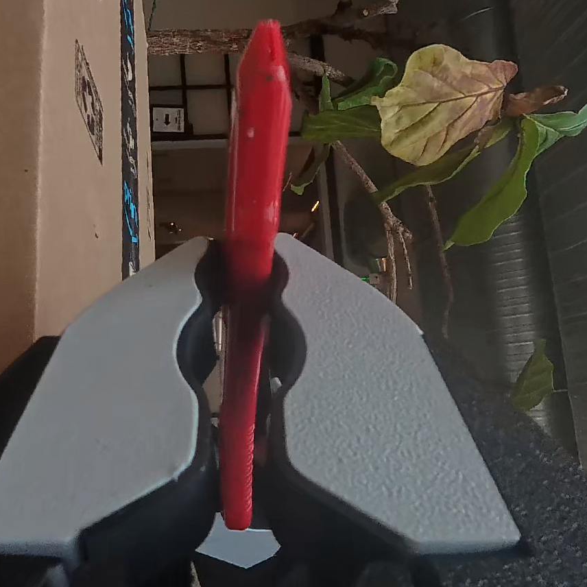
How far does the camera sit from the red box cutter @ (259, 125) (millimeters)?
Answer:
~100 mm
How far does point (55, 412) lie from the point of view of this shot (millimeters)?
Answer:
~77 mm
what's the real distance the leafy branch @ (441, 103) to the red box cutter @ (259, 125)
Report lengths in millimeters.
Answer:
~962 mm
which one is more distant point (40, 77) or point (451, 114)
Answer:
point (451, 114)
